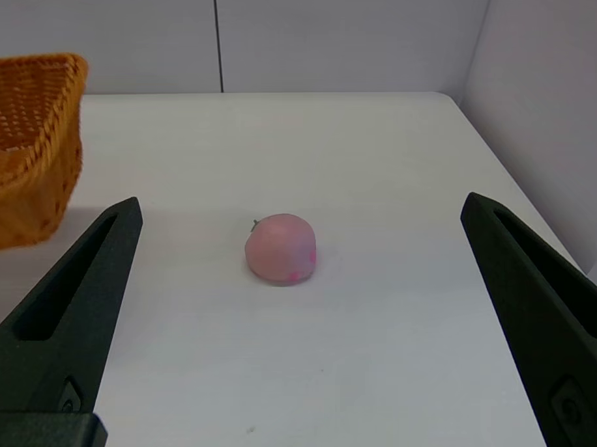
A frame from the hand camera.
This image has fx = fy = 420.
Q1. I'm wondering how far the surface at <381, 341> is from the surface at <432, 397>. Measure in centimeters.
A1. ~5.1 cm

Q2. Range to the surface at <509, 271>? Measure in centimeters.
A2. ~10.0 cm

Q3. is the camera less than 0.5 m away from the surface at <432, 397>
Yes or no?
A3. Yes

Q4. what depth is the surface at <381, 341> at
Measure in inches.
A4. ~12.7 in

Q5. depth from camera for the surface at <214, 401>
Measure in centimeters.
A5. ~28.0 cm

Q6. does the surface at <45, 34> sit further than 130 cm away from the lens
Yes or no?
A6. No

